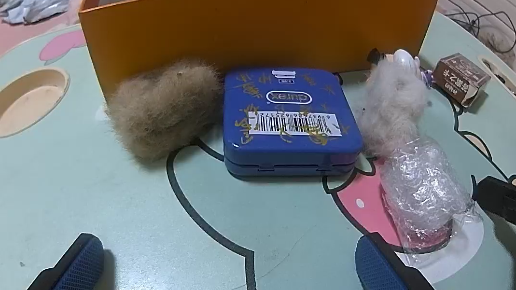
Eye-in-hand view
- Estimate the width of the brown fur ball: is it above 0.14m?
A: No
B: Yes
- A: No
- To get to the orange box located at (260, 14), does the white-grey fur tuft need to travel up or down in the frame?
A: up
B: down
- A: up
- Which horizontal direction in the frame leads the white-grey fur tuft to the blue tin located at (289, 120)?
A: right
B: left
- B: left
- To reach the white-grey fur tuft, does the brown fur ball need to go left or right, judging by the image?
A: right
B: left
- A: right
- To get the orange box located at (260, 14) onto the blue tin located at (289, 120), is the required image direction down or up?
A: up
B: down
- B: down
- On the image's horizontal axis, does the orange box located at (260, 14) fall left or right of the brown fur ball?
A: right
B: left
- A: right
